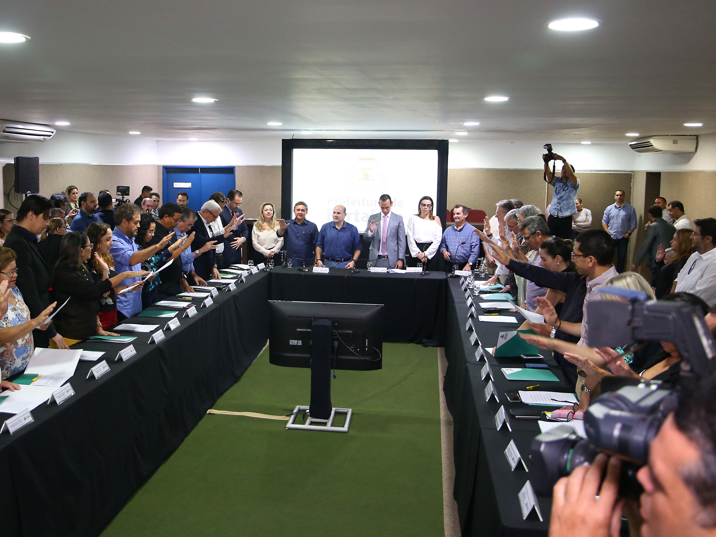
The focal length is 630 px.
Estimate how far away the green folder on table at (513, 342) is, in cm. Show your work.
Opposite edges: (494, 349), (538, 348)
Physical size ≈ 22.9 cm
Size in the image = √((538 − 494)² + (349 − 348)²) = 44 px
Distance = focal length × physical size / size in the image = 630 × 22.9 / 44 = 327.9 cm
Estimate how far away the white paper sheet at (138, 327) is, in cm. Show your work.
Opposite edges: (114, 326), (156, 328)
Physical size ≈ 25.2 cm
Size in the image = √((156 − 114)² + (328 − 326)²) = 42 px
Distance = focal length × physical size / size in the image = 630 × 25.2 / 42 = 378.0 cm
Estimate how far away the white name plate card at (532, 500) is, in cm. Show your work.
Opposite edges: (528, 480), (541, 521)
Physical size ≈ 11.9 cm
Size in the image = √((541 − 528)² + (521 − 480)²) = 43 px
Distance = focal length × physical size / size in the image = 630 × 11.9 / 43 = 174.3 cm
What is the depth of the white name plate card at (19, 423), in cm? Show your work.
Opposite edges: (0, 431), (31, 414)
Physical size ≈ 12.6 cm
Size in the image = √((31 − 0)² + (431 − 414)²) = 35 px
Distance = focal length × physical size / size in the image = 630 × 12.6 / 35 = 226.8 cm
